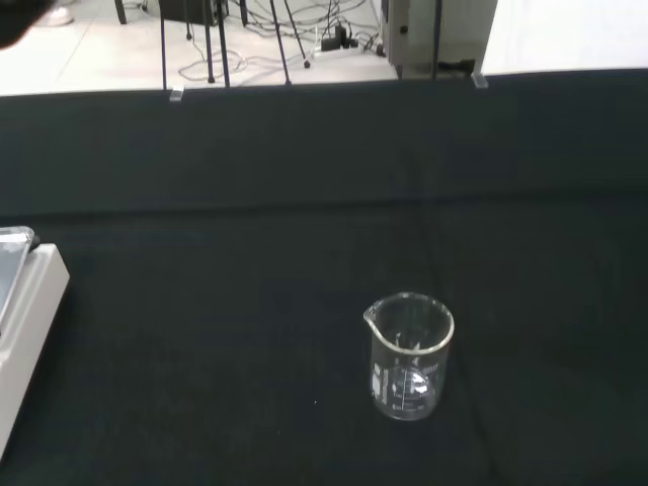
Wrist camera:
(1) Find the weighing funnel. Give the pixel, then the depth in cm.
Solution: Not found.
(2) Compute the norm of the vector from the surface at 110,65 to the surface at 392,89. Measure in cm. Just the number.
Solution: 211.7
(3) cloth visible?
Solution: Yes.
